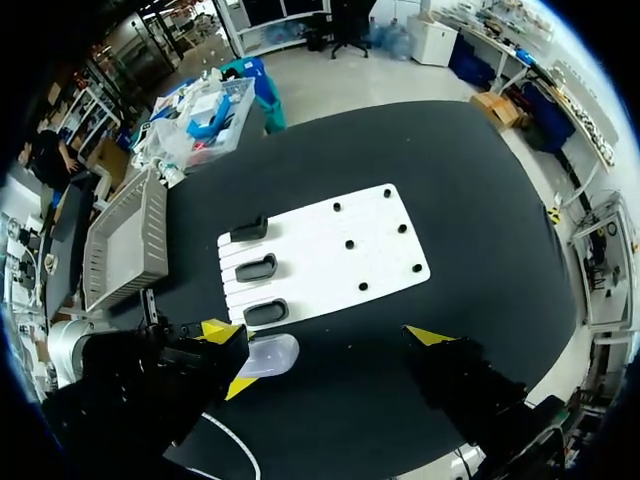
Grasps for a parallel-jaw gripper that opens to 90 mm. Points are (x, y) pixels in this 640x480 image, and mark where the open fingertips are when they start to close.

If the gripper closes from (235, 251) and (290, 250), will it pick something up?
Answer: No

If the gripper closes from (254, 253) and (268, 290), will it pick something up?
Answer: Yes

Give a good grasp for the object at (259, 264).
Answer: [[257, 255], [265, 288]]

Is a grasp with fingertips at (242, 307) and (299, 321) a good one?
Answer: Yes

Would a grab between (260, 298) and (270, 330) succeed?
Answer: Yes

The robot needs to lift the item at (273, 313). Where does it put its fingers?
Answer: [[266, 295], [275, 330]]

